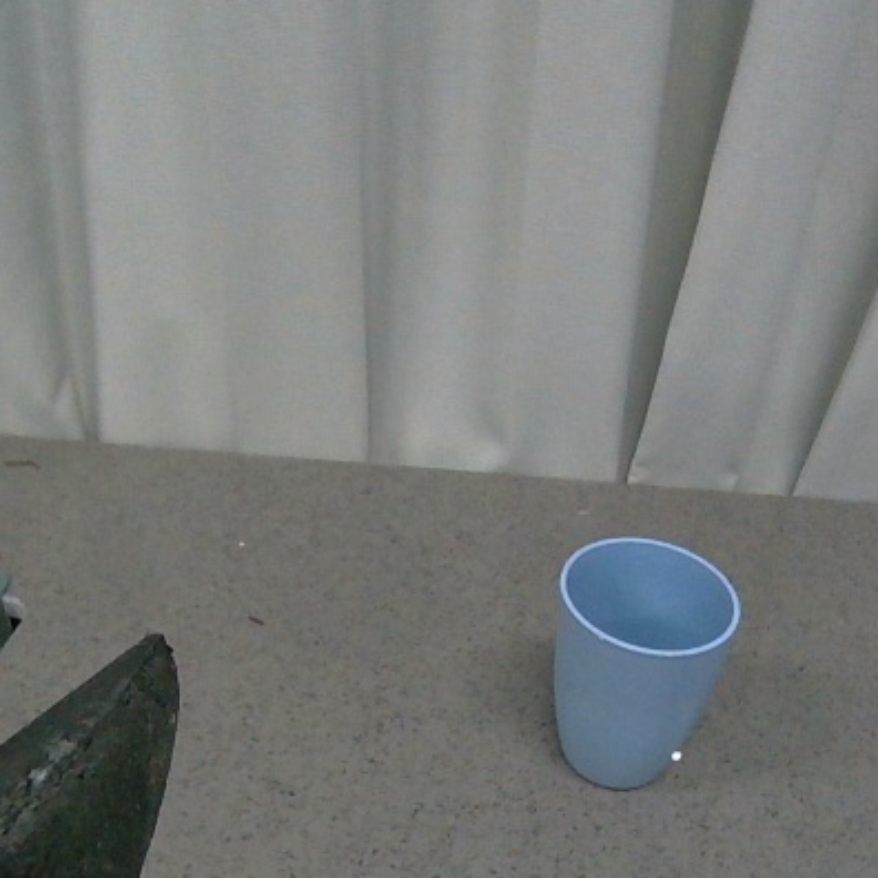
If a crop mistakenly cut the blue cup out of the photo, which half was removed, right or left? right
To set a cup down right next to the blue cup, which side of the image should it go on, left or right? right
